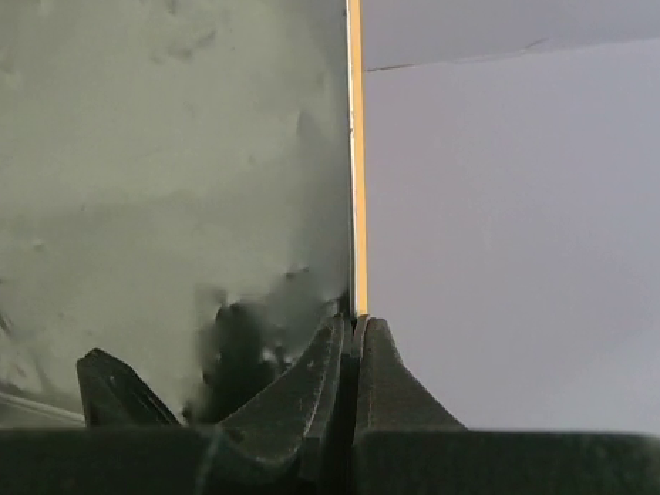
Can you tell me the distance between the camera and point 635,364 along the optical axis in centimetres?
75.2

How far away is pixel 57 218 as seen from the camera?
0.183m

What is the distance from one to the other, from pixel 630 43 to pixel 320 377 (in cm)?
94.9

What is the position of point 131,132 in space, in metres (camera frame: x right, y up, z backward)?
(-0.057, 0.033, -0.169)

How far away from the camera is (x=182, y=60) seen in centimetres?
16.0

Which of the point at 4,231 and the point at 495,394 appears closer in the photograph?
the point at 4,231

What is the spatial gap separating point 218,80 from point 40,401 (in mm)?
127

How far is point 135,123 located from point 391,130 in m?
0.799

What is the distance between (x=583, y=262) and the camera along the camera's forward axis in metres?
0.800

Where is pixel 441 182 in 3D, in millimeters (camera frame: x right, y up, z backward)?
(181, 104, -889)

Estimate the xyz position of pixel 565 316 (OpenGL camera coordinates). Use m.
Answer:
(0.348, -0.102, -0.793)

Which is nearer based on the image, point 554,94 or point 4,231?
point 4,231

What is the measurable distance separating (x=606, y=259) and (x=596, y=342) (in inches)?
4.85

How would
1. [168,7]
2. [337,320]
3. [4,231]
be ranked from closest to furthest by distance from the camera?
[337,320] < [168,7] < [4,231]

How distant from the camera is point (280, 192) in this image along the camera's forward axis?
15.7 cm

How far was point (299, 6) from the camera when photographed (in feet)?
0.490

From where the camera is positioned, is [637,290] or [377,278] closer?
[637,290]

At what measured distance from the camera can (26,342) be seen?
7.64 inches

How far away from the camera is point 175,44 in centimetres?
16.0

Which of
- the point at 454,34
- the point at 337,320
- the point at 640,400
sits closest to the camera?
the point at 337,320

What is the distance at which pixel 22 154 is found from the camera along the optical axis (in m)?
0.182

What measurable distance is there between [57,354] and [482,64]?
0.865 metres

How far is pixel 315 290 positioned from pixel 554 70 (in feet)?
2.808
